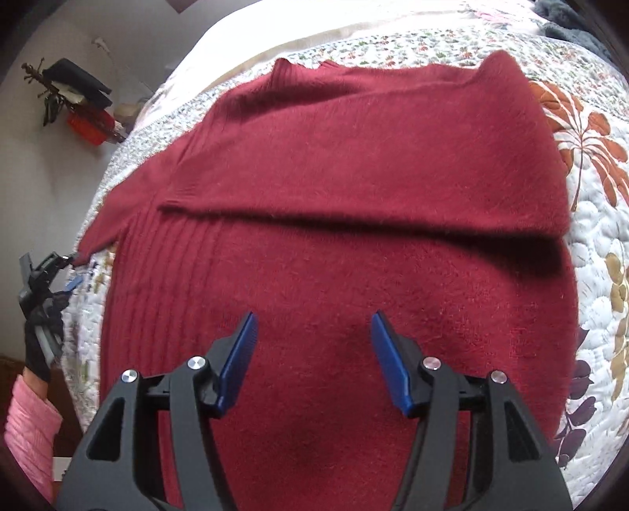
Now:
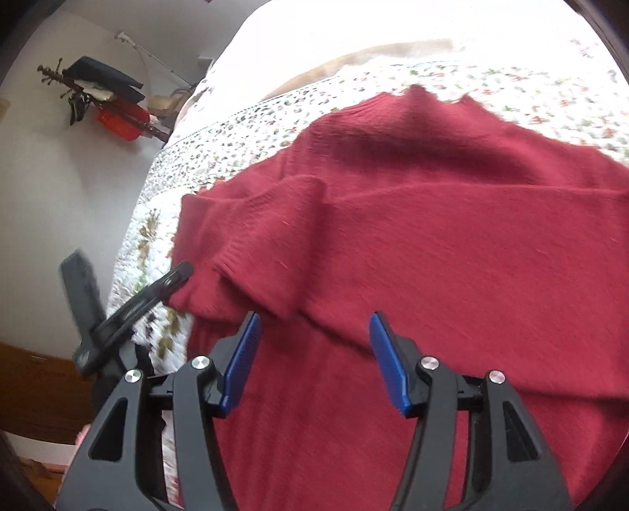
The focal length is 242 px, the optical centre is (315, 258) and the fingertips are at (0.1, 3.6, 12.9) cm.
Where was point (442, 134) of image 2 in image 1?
[290, 83]
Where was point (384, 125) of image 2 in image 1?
[255, 88]
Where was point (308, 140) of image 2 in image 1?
[212, 110]
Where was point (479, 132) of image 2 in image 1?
[321, 77]
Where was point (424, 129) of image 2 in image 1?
[278, 84]
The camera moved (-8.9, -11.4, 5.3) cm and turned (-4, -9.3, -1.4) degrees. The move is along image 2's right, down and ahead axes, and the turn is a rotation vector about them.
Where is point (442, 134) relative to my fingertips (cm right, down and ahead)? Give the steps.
Match in image 1: (290, 83)
Lens distortion: too large to triangulate
Estimated depth ≈ 15.3 cm
Right of the camera ≈ 10.0 cm
Down from the camera ≈ -9.8 cm
From the fingertips = (right, down, depth) - fingertips = (10.0, -9.8, 15.3) - (0.1, 3.6, 12.9) = (9.9, -13.4, 2.4) cm
Would the fingertips close on that exact spot? no
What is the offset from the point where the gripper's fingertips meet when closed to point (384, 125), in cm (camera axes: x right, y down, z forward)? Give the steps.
Match in image 1: (255, 88)
Lens distortion: too large to triangulate
Estimated depth ≈ 17.6 cm
Right of the camera ≈ 5.8 cm
Down from the camera ≈ -11.3 cm
From the fingertips = (right, down, depth) - fingertips = (5.8, -11.3, 17.6) - (0.1, 3.6, 12.9) = (5.7, -14.9, 4.7) cm
Would the fingertips close on that exact spot? no
